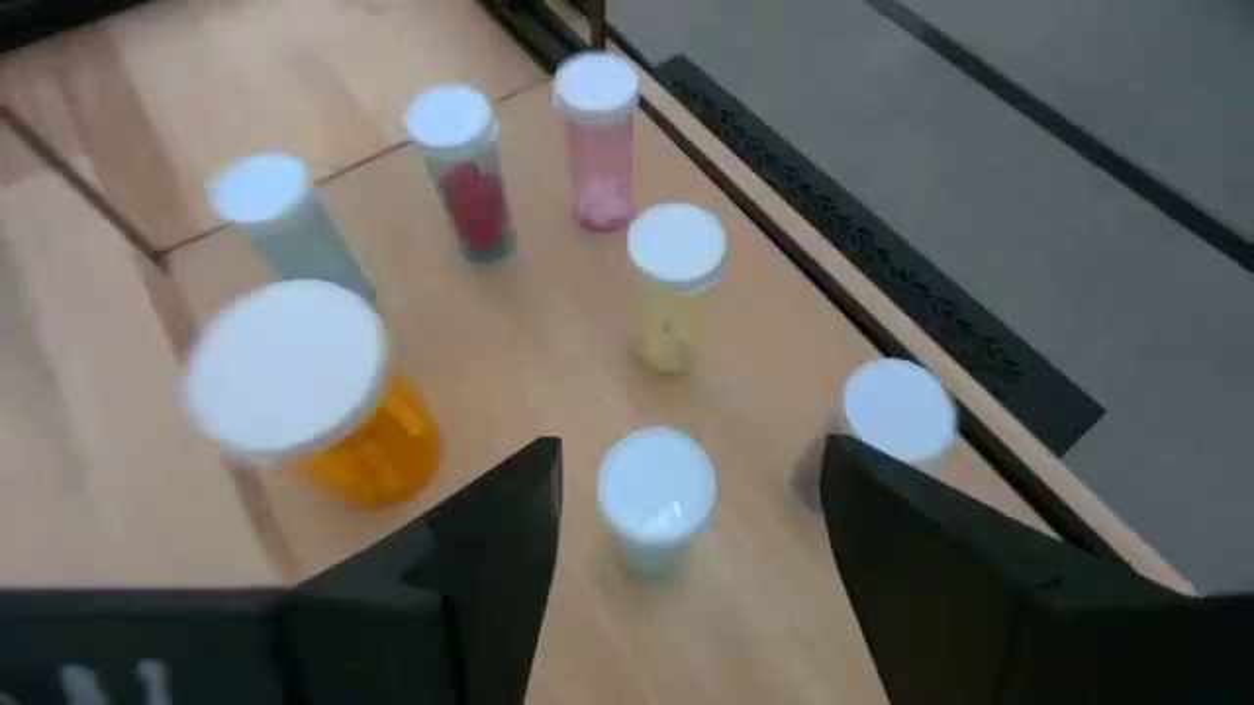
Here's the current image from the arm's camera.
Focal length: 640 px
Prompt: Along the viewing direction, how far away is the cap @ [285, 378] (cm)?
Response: 14.5 centimeters.

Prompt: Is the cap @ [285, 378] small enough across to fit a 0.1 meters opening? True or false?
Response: True.

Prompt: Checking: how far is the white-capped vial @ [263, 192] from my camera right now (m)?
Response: 0.177 meters.

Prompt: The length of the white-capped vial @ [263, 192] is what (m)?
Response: 0.064 meters.

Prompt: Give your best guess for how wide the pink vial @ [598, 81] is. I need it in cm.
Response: 2.1 centimeters.

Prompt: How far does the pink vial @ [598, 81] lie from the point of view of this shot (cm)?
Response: 20.0 centimeters.

